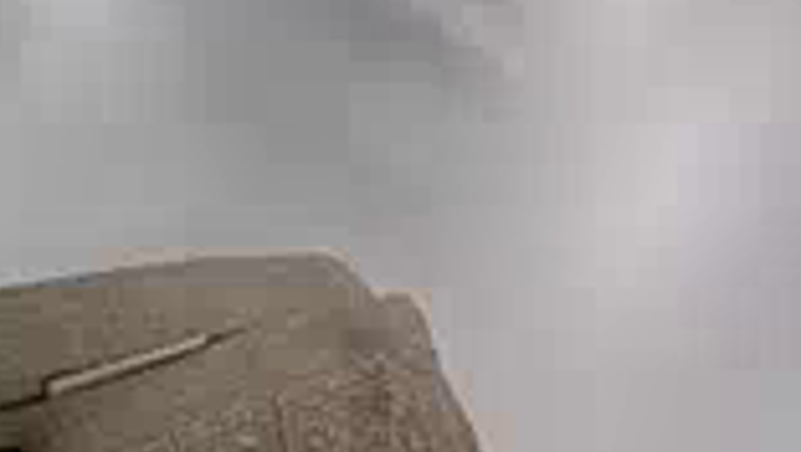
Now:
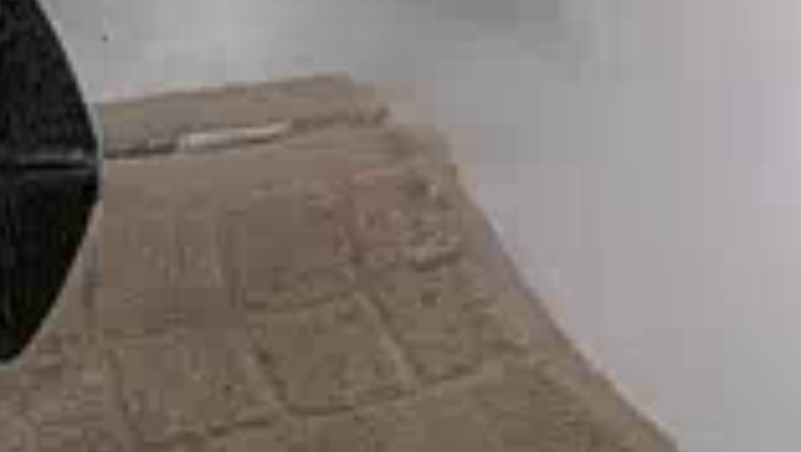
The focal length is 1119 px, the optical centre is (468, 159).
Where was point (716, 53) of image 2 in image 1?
[627, 119]
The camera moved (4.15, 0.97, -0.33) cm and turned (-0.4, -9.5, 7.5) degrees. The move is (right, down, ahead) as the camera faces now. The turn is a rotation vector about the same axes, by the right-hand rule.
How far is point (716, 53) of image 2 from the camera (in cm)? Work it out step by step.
In image 1: (627, 119)
Lens distortion: small
Without the rotation = (627, 119) rotated by (0.4, 9.5, -7.5) degrees = (815, 76)
Disparity in x = 815 − 716 = 99 px
Pixels from centre = 815 − 468 = 347 px
Depth = (focal length × move right − pixels from centre × move ahead) ÷ disparity = (1119 × 4.15 − 347 × (-0.33)) ÷ 99 = (4643.85 − (-114.51)) ÷ 99 = 4758.36 ÷ 99 = 48.1 cm
